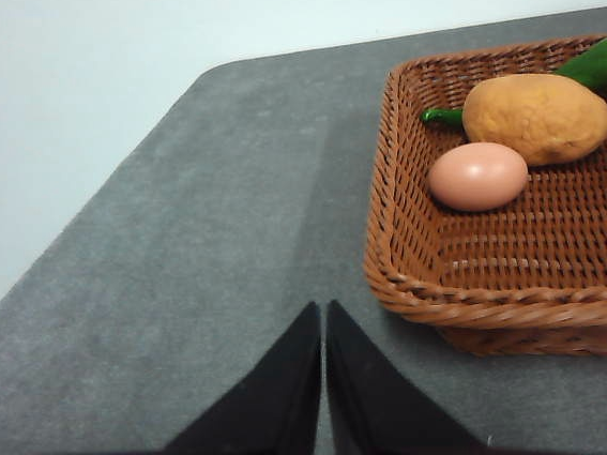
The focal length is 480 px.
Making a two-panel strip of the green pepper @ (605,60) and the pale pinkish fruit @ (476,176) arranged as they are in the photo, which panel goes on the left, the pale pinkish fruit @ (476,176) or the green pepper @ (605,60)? The pale pinkish fruit
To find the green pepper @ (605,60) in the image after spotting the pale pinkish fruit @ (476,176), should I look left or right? Right
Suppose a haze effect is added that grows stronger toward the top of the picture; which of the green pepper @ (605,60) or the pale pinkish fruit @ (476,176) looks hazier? The green pepper
